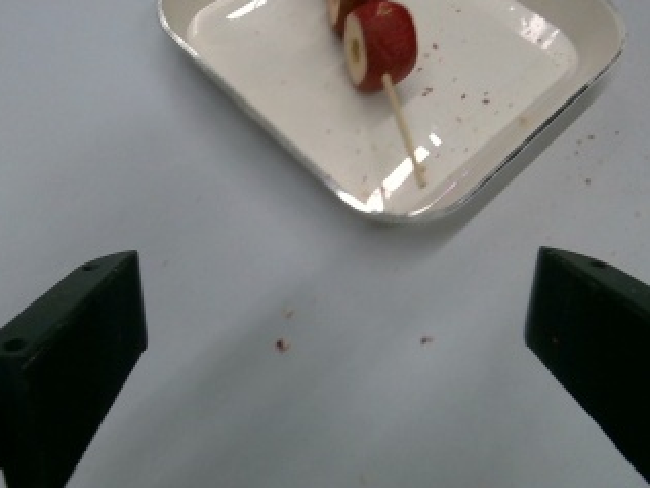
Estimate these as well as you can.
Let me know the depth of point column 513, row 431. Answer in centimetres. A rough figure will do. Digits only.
14

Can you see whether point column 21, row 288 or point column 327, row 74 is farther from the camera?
point column 327, row 74

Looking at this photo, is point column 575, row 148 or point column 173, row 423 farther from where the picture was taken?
point column 575, row 148

